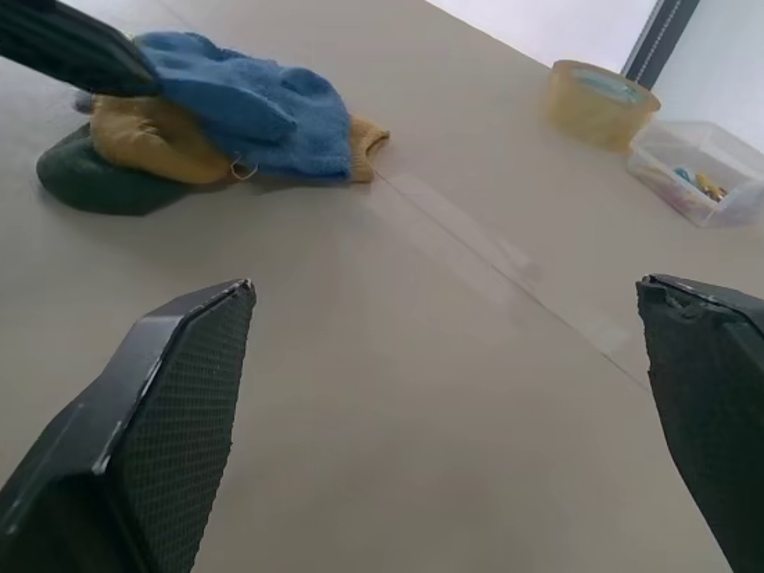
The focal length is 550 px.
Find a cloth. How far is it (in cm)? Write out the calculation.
Position in the image: (279, 118)
Edge pixels: (161, 82), (349, 142)
Size in pixels = √((349 - 161)² + (142 - 82)²) = 197 px
Actual size ≈ 11.9 cm
Distance from the camera = focal length · actual size / size in pixels = 550 · 11.9 / 197 = 33.2 cm
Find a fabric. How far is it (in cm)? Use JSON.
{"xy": [146, 135], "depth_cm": 27.6}
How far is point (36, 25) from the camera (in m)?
0.23
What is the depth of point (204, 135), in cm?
30.1
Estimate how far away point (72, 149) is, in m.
0.27
